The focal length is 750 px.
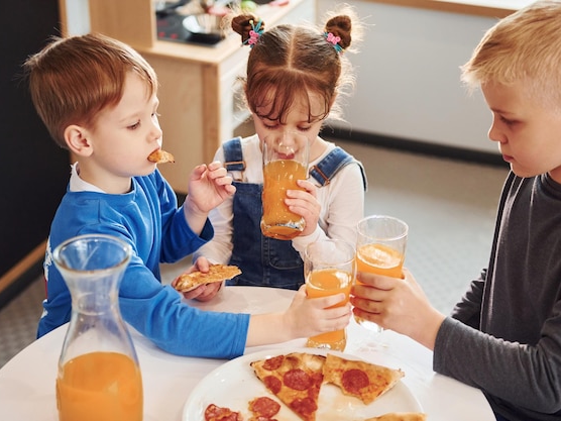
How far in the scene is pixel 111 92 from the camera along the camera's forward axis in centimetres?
147

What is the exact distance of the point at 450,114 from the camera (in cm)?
401

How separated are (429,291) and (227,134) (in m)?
1.07

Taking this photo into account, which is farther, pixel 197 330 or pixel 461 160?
pixel 461 160

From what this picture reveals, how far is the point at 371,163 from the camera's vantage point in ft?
13.3

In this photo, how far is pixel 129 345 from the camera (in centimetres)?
111

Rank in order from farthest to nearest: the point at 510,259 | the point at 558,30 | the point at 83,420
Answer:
the point at 510,259 > the point at 558,30 > the point at 83,420

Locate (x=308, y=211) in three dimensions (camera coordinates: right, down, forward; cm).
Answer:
(6, 0, 159)

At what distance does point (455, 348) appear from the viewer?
1.34m

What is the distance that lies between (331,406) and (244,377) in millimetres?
164

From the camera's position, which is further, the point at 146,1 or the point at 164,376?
the point at 146,1

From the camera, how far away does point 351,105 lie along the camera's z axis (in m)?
4.18

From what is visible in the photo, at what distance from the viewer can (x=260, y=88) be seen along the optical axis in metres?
1.77

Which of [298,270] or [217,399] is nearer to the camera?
[217,399]

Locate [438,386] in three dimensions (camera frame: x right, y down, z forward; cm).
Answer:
(28, 32, 134)

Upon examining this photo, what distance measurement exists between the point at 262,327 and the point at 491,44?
67cm

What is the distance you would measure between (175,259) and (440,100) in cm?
252

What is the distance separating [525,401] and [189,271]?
0.72 metres

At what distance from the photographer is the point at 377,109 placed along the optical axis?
414 cm

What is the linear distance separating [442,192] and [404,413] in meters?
2.69

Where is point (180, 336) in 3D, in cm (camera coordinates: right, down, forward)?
(-18, 23, 137)

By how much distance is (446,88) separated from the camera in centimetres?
395

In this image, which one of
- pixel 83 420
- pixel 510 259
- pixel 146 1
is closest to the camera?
pixel 83 420
